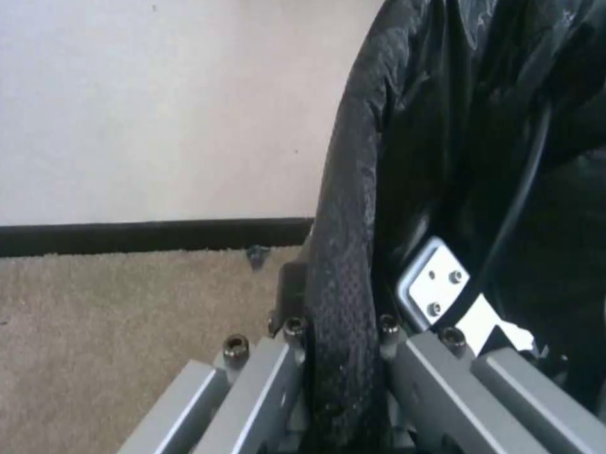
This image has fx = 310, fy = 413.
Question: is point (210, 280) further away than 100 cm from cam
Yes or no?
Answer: no

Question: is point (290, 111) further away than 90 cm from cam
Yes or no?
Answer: no

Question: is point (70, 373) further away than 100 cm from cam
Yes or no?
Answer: no

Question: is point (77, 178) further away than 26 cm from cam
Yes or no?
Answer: yes

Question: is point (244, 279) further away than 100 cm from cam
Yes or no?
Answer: no

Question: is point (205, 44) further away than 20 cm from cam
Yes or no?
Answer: yes

